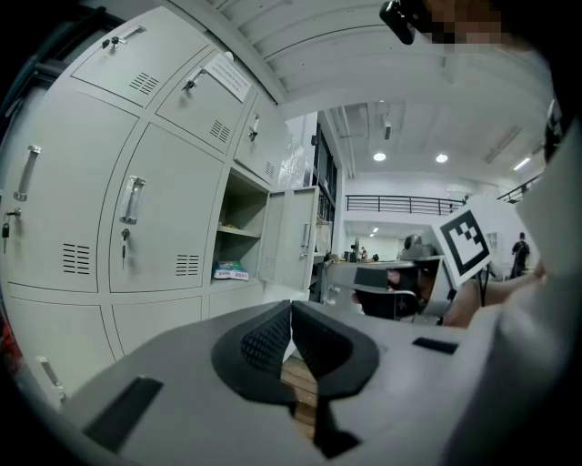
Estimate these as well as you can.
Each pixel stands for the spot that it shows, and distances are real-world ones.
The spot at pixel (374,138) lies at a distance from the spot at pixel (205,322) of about 19.8 feet.
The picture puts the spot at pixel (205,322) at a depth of 0.2 feet.
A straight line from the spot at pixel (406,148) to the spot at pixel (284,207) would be 20.2 feet long.
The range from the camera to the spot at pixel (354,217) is 18.7 feet.
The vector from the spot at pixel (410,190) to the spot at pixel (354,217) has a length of 9.1 feet.
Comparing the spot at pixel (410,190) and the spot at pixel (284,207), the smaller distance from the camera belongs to the spot at pixel (284,207).
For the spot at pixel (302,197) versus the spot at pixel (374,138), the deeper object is the spot at pixel (374,138).
